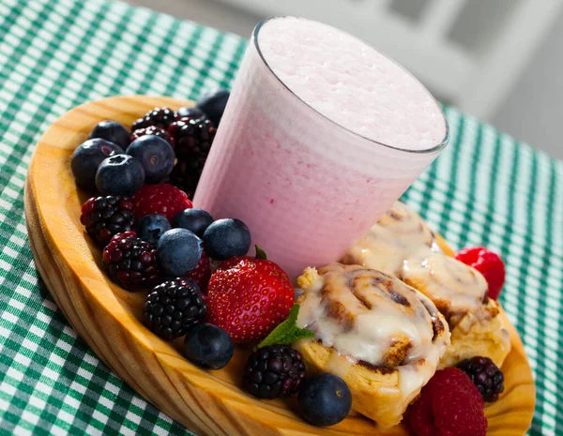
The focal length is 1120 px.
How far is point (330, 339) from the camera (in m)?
0.38
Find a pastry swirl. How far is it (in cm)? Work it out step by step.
Position in the image: (371, 337)
Endpoints: (312, 269), (419, 391)
Size in pixels = √((419 − 312)² + (391 − 269)²) = 162 px
Physical size ≈ 5.5 cm
Depth = focal length × physical size / size in pixels = 1120 × 5.5 / 162 = 38.0 cm
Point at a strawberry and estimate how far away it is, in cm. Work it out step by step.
Position in the image: (249, 297)
Endpoints: (208, 322), (286, 274)
Size in pixels = √((286 − 208)² + (322 − 274)²) = 92 px
Physical size ≈ 3.1 cm
Depth = focal length × physical size / size in pixels = 1120 × 3.1 / 92 = 37.7 cm
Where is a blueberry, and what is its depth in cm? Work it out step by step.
Position in the image: (325, 399)
Endpoints: (304, 419), (344, 382)
Size in pixels = √((344 − 304)² + (419 − 382)²) = 54 px
Physical size ≈ 1.8 cm
Depth = focal length × physical size / size in pixels = 1120 × 1.8 / 54 = 37.3 cm
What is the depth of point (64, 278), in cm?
36.9
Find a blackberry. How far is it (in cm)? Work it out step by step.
Position in the image: (274, 372)
Endpoints: (242, 383), (302, 362)
Size in pixels = √((302 − 242)² + (383 − 362)²) = 64 px
Physical size ≈ 2.1 cm
Depth = focal length × physical size / size in pixels = 1120 × 2.1 / 64 = 36.8 cm
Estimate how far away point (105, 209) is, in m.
0.39
